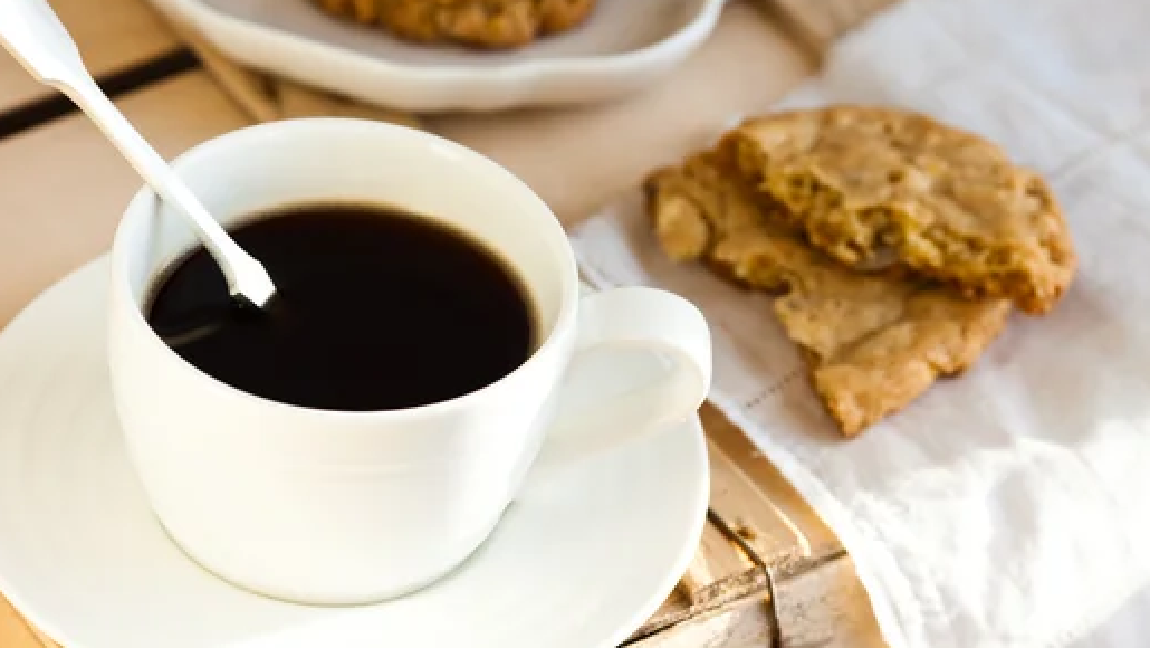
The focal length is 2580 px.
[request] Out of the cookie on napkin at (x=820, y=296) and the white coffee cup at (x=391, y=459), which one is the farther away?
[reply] The cookie on napkin.
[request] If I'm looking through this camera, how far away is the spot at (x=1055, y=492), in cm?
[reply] About 53.8cm.
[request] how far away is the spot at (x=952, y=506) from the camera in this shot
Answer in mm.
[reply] About 533mm.
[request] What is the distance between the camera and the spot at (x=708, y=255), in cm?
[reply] About 57.8cm.
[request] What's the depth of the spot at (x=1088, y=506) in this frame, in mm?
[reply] About 538mm.
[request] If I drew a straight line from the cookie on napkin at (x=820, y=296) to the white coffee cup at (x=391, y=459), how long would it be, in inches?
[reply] About 5.8in.
